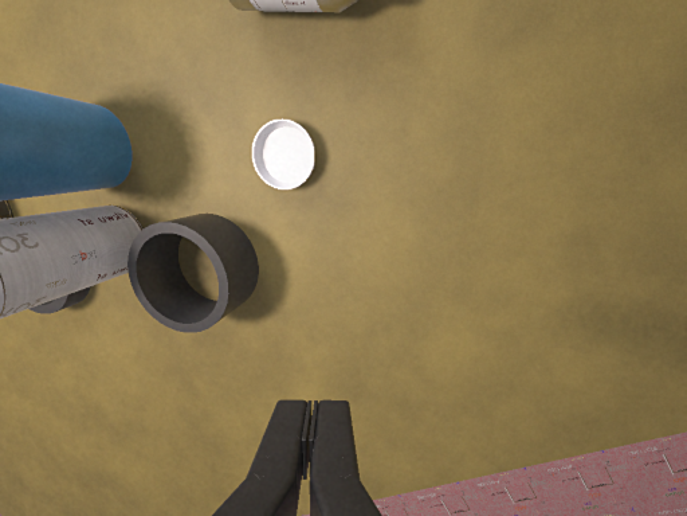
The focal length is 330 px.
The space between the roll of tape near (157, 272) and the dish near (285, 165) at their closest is 0.052m.
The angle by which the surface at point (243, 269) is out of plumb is 0°.
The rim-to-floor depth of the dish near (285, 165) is 0.009m.
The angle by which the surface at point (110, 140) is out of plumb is 3°.
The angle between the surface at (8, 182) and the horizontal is 88°.
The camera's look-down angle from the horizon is 69°.
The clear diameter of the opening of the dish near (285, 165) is 0.049m.
